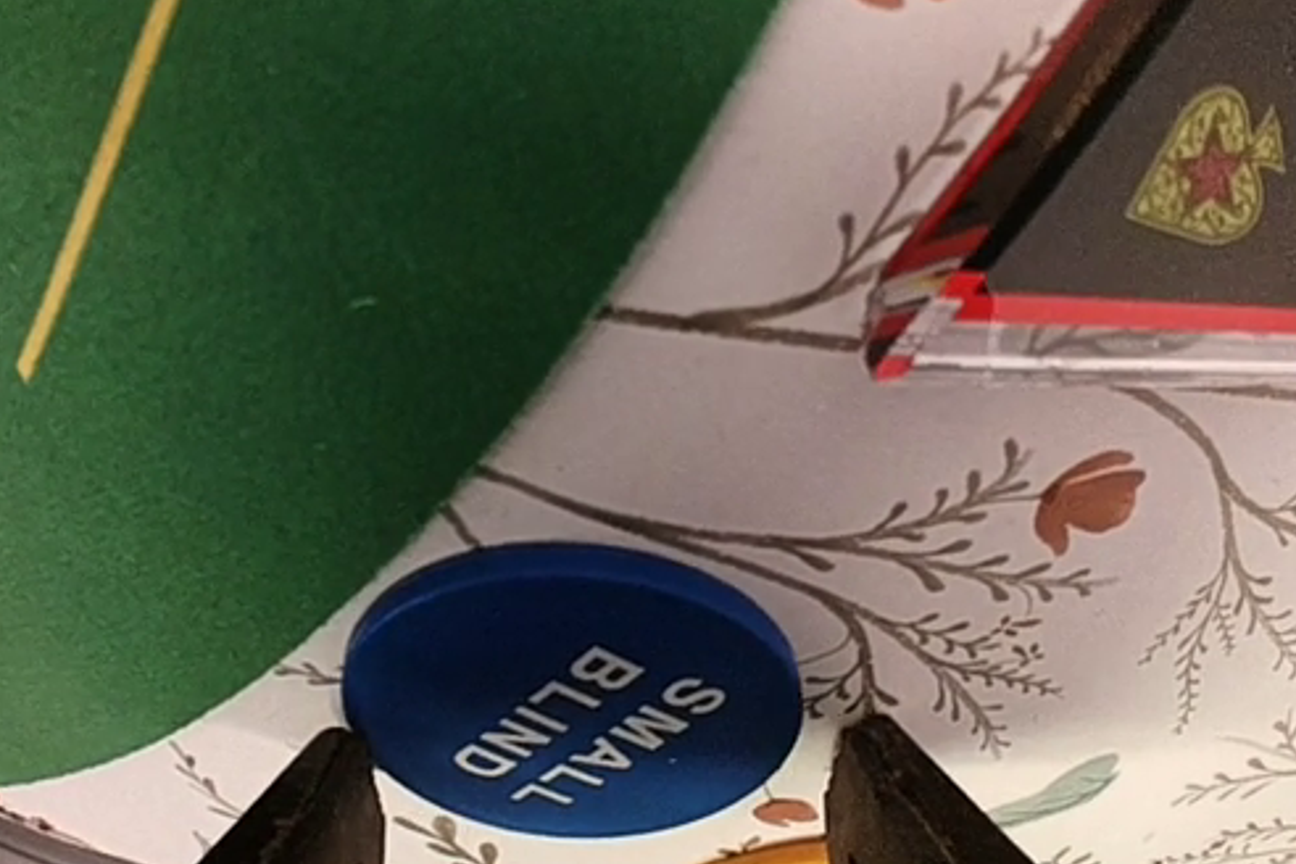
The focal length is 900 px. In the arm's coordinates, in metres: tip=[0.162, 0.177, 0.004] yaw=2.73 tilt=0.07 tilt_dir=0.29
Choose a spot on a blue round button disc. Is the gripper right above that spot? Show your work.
Blue round button disc: pixel (549, 688)
Spot straight below the gripper: (604, 767)
Error right in the image ≈ -0.005 m
Error up in the image ≈ 0.019 m
Image right, in the arm's axes = (cos(yaw), sin(yaw)) = (cos(2.73), sin(2.73)) = (-0.916, 0.400)
Image up, in the arm's axes = (-sin(yaw), cos(yaw)) = (-0.400, -0.916)
Move = error right × image right + error up × image up = -0.005 × (-0.916, 0.400) + 0.019 × (-0.400, -0.916) = (-0.003, -0.019) m
Goal = tip + move = (0.162, 0.177) + (-0.003, -0.019) = (0.159, 0.158) m
Distance to move = √((-0.003)² + (-0.019)²) = 0.019 m
Lined up (within 0.02 m)? 0.019 < 0.02, so yes
